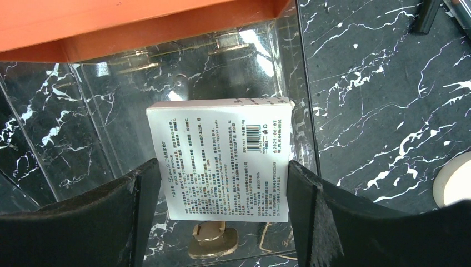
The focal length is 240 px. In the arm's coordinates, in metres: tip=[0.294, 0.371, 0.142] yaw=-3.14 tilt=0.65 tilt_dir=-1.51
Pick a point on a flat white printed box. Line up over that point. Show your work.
Flat white printed box: at (222, 158)
Going straight down, the gripper lands at: (223, 164)
Error right in the picture ~ 0.000 m
Error up in the picture ~ 0.008 m
Picture right, in the arm's axes = (cos(yaw), sin(yaw)) = (cos(-3.14), sin(-3.14)) = (-1.000, -0.002)
Picture up, in the arm's axes = (-sin(yaw), cos(yaw)) = (0.002, -1.000)
Move = error right * picture right + error up * picture up = 0.000 * (-1.000, -0.002) + 0.008 * (0.002, -1.000) = (0.000, -0.008) m
New position = tip + move = (0.294, 0.371) + (0.000, -0.008) = (0.294, 0.363) m
Distance to move = sqrt(0.000**2 + (-0.008)**2) = 0.008 m
Lined up already (within 0.02 m)? 0.008 < 0.02, so yes
